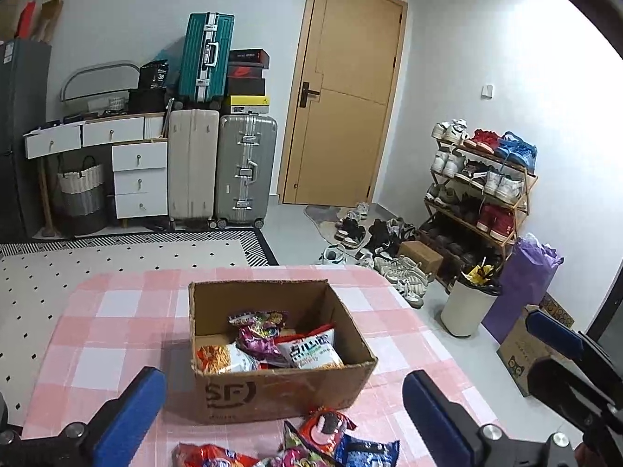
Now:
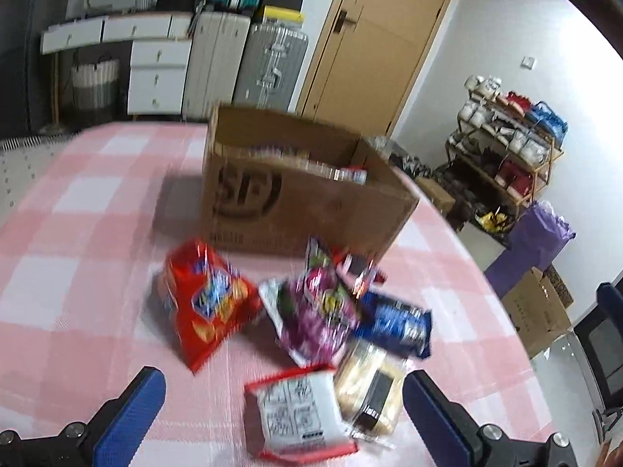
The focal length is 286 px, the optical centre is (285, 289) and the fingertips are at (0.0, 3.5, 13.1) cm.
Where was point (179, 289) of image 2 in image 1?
out of view
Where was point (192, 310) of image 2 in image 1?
out of view
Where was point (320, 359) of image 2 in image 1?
out of view
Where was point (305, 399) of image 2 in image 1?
out of view
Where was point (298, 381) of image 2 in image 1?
out of view
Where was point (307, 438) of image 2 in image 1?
out of view
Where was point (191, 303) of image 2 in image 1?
out of view
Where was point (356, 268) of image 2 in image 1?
[328, 428]
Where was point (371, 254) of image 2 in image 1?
[345, 402]
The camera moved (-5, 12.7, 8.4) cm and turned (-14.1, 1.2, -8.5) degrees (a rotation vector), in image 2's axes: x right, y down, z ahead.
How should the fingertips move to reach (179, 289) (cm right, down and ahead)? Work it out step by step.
Same point in image 1: out of view, so can't triangulate
Estimated depth ≈ 21.8 cm
Right of the camera ≈ -8.5 cm
Down from the camera ≈ 0.0 cm
Offset = (right, down, depth) − fingertips = (-8.5, 0.0, 21.8) − (0.0, 3.5, 13.1) = (-8.5, -3.5, 8.7) cm
Between the fingers? no
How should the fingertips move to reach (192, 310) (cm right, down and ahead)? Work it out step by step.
Same point in image 1: out of view, so can't triangulate
Estimated depth ≈ 21.7 cm
Right of the camera ≈ -7.4 cm
Down from the camera ≈ 1.7 cm
Offset = (right, down, depth) − fingertips = (-7.4, 1.7, 21.7) − (0.0, 3.5, 13.1) = (-7.4, -1.8, 8.6) cm
Between the fingers? no
